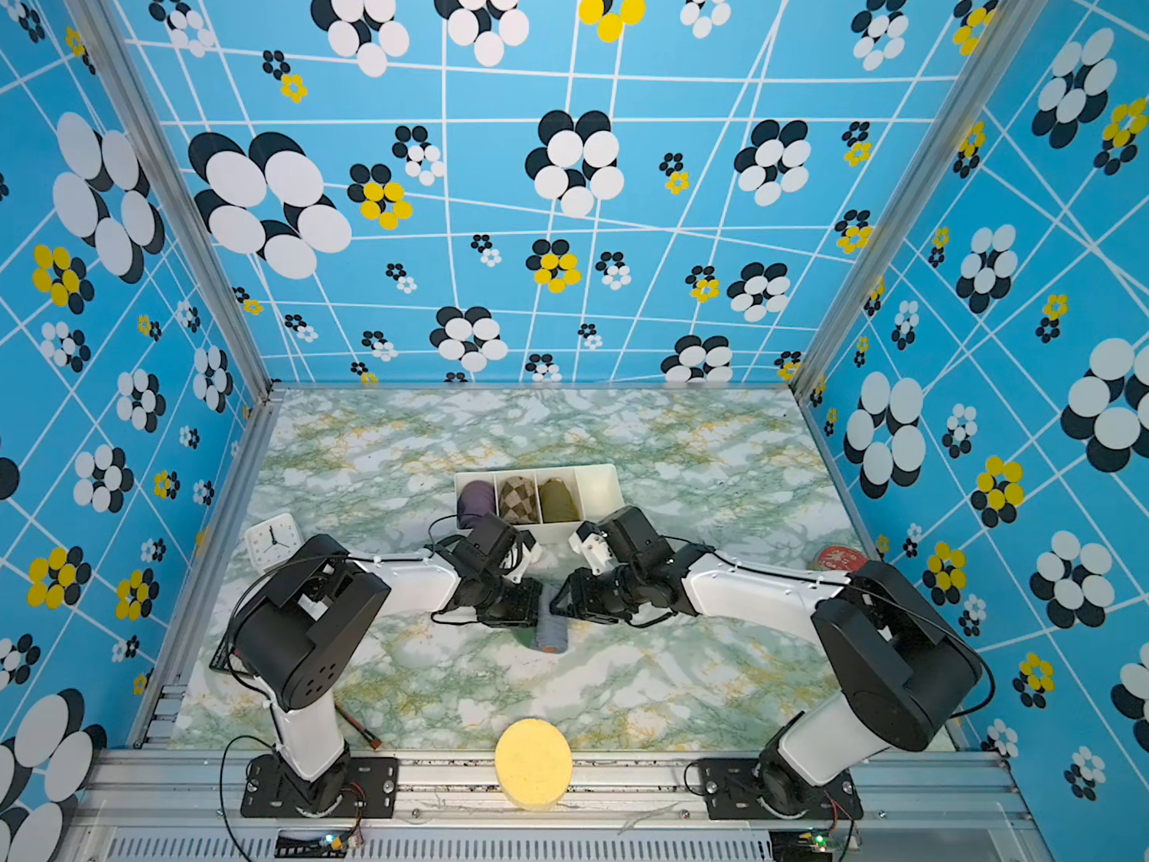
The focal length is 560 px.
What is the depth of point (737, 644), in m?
0.87
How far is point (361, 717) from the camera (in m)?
0.81
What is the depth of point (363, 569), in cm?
52.8
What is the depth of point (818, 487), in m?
1.06
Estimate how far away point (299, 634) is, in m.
0.49
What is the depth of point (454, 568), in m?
0.69
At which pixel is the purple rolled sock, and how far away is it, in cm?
(478, 500), 98.2 cm
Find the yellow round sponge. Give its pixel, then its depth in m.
(534, 759), 0.746 m
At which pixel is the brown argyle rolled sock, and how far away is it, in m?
(517, 494), 0.982 m
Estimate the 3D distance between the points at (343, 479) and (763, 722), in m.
0.80
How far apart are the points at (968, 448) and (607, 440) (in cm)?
56.1
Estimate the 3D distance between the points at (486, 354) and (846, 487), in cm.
77.0
